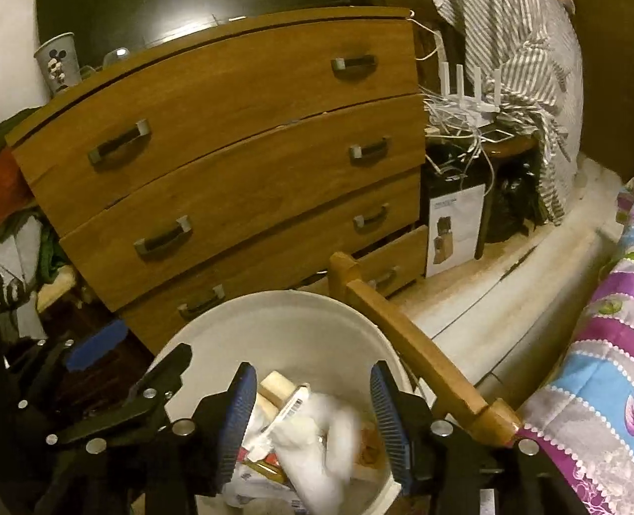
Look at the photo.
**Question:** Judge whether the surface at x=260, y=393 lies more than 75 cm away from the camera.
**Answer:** no

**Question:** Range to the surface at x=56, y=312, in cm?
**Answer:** about 46.5 cm

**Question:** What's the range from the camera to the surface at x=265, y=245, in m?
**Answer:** about 0.628 m

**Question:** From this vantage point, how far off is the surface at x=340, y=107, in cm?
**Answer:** about 54.4 cm

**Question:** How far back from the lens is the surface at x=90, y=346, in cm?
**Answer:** about 16.0 cm

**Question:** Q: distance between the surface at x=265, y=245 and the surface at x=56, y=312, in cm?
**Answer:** about 49.0 cm

